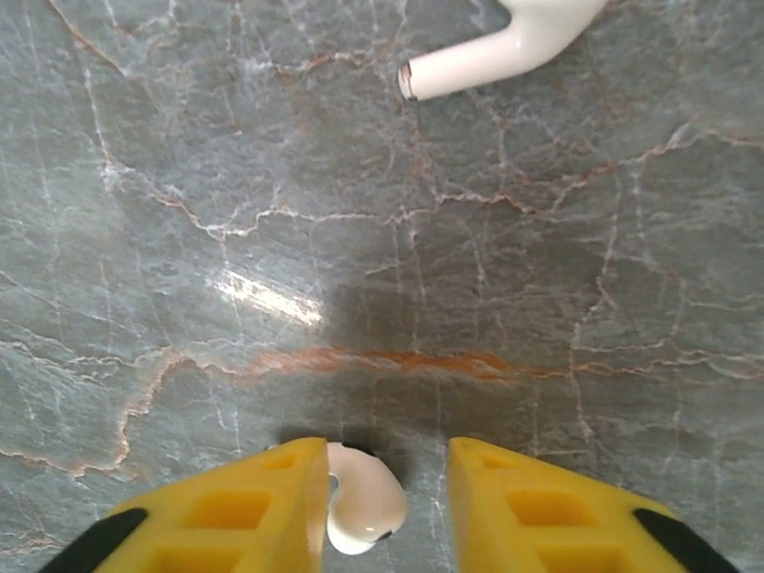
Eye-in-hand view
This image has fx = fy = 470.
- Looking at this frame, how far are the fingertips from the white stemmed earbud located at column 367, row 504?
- 1.0 centimeters
